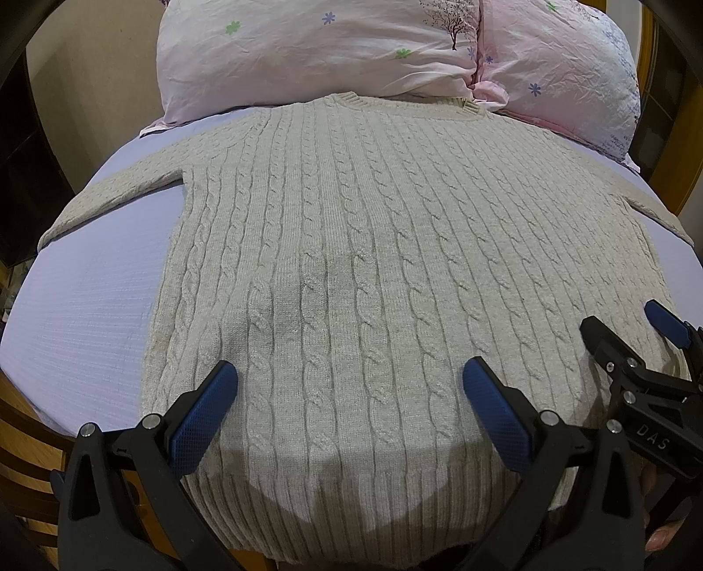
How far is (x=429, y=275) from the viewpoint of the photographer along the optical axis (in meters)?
0.140

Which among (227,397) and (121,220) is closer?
(227,397)

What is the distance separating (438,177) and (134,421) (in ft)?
0.864

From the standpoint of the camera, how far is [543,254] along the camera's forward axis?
150mm

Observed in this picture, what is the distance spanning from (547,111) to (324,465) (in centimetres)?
56.7

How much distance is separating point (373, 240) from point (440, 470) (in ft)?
0.404

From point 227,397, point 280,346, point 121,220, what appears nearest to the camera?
point 227,397

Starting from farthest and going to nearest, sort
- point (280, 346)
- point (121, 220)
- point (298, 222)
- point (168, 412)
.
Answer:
point (121, 220), point (298, 222), point (280, 346), point (168, 412)

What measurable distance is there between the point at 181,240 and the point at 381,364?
5.74 inches

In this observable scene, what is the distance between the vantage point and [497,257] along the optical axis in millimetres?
147

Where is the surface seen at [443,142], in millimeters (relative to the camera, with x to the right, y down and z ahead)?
(98, -147, 238)

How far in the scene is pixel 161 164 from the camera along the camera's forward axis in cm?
23.6

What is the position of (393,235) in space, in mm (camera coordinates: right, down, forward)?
(26, -30, 156)

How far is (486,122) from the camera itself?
11.60 inches

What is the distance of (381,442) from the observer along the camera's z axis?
0.094m

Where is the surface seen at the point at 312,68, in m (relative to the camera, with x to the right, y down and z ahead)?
(-0.050, -0.298, 0.280)

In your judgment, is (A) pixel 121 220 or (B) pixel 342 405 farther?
(A) pixel 121 220

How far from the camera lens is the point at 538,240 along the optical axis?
0.158m

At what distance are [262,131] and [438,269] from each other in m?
0.246

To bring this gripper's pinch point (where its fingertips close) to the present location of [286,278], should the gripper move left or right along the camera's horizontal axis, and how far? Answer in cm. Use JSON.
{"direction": "left", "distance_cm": 3.1}

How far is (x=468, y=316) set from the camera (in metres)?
0.125

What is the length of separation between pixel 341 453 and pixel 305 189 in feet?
0.546

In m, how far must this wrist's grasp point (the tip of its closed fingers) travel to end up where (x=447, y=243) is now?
0.087

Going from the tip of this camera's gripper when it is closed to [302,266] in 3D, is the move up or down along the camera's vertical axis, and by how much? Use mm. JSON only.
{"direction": "up", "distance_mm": 45}

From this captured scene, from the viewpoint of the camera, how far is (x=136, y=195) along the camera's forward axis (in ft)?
0.689

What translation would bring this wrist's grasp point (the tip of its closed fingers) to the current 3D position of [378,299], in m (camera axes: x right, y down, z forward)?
(0.015, -0.028, 0.000)

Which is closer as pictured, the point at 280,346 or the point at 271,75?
the point at 280,346
